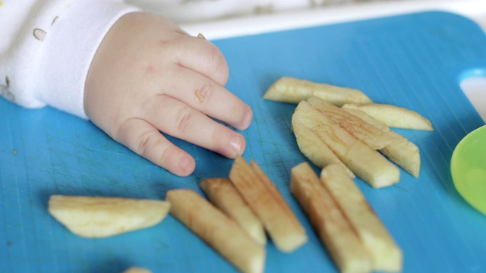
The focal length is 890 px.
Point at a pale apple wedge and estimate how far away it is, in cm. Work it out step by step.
Position in the image: (105, 214)
Endpoints: (49, 211), (166, 214)
Apparent size = sqrt((166 - 49)^2 + (214 - 211)^2) = 117 px
True size ≈ 5.0 cm
Depth = focal length * true size / apparent size = 890 * 5.0 / 117 = 38.0 cm
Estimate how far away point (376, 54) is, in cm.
49.5
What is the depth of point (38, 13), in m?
0.45
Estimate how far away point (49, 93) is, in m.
0.45
